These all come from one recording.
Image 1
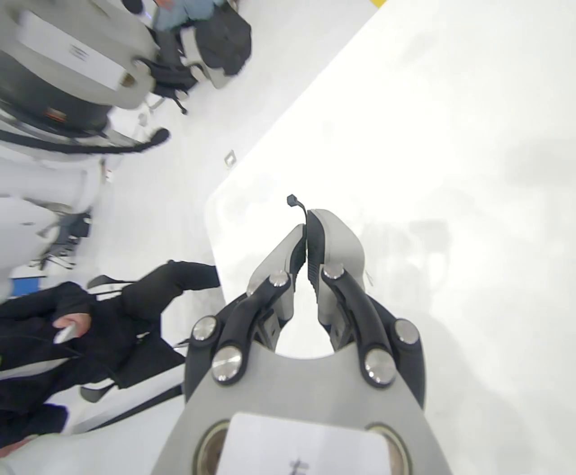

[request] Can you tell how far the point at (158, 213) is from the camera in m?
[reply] 2.122 m
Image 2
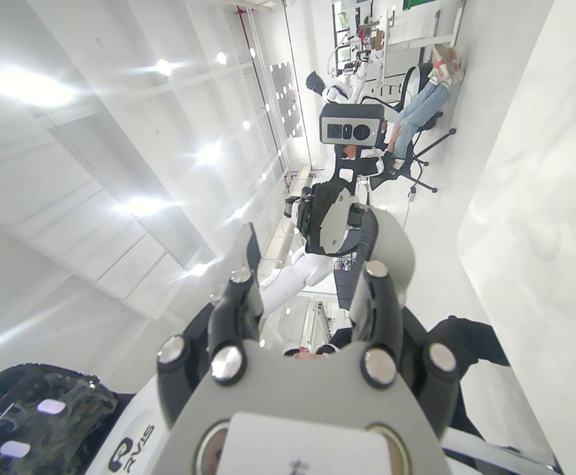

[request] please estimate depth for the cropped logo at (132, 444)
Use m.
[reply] 0.290 m
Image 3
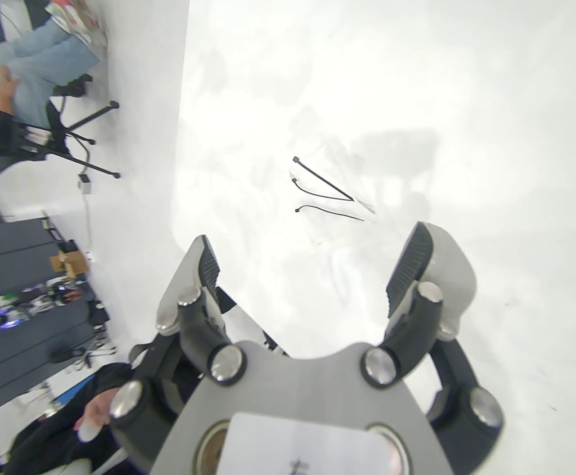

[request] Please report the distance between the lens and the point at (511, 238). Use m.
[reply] 0.154 m
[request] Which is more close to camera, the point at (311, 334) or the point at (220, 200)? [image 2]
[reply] The point at (220, 200)
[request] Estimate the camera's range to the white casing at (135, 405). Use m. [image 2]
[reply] 0.338 m
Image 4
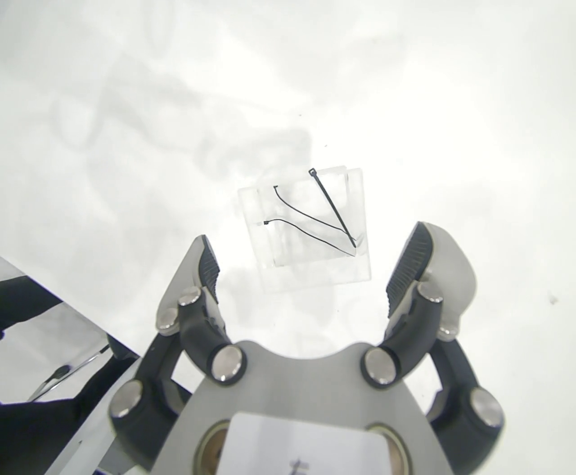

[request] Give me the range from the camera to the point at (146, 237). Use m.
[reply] 0.206 m
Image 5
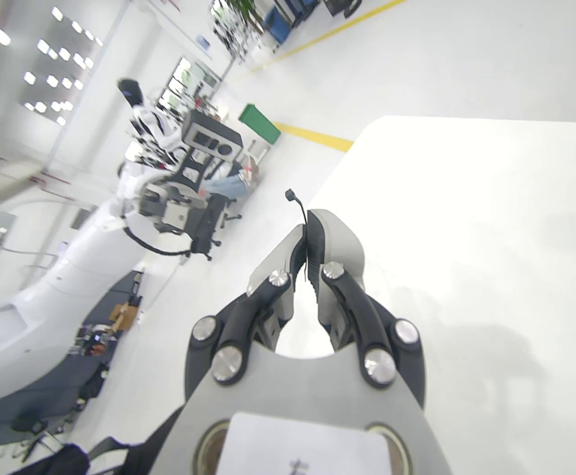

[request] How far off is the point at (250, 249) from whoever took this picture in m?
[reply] 1.875 m
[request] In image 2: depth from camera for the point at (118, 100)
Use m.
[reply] 2.680 m
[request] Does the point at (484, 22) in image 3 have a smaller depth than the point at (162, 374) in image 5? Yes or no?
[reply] Yes
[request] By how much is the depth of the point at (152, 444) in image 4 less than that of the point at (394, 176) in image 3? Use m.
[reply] 0.130 m
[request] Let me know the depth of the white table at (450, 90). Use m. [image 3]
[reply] 0.149 m
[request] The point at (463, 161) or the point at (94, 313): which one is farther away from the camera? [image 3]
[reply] The point at (94, 313)
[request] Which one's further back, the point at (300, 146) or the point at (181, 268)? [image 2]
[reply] The point at (300, 146)
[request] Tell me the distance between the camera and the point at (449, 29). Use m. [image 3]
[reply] 0.141 m
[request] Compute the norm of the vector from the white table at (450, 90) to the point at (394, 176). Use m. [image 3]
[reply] 0.071 m
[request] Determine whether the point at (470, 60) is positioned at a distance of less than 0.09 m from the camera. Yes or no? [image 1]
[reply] No
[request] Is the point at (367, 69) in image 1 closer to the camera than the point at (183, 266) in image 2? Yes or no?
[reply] Yes
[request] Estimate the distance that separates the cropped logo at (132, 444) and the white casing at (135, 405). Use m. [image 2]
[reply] 0.060 m
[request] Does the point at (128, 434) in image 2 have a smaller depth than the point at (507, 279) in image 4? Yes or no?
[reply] No
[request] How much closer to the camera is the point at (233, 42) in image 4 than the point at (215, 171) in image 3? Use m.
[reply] 0.147 m
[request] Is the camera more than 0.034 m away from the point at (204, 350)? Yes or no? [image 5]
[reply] Yes
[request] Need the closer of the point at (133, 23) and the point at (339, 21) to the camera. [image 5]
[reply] The point at (339, 21)
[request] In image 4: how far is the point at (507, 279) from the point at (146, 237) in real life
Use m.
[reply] 0.372 m
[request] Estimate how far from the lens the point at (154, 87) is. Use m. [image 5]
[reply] 5.213 m
